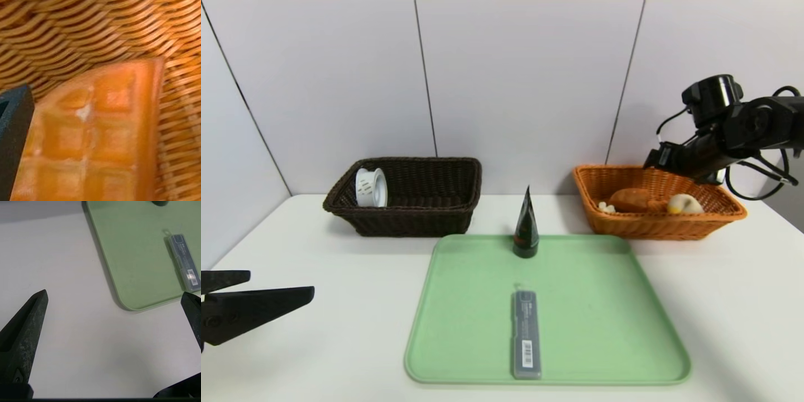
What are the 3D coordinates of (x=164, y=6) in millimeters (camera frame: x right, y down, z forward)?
(32, -46, 201)

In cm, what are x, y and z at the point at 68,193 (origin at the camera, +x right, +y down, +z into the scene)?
(-1.5, 4.4, 19.7)

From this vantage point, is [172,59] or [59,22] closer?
[59,22]

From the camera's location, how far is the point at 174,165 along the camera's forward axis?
22.2 centimetres

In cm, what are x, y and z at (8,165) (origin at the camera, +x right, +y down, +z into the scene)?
(-2.2, 1.6, 10.4)

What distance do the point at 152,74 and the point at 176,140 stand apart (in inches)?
1.91

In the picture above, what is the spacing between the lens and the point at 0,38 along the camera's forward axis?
0.200m

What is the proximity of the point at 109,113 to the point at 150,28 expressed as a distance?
50mm

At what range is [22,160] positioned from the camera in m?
0.206

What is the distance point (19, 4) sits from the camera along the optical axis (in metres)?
0.183

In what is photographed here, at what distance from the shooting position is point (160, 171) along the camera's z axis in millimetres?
224

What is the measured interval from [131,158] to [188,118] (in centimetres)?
5.1

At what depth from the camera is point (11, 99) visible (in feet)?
0.368

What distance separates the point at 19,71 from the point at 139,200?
0.302ft

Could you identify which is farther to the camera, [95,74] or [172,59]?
[172,59]

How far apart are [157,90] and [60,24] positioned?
5.6cm

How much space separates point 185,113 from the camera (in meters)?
0.224

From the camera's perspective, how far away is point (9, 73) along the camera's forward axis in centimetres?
22.3

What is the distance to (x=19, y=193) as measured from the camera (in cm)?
20.5
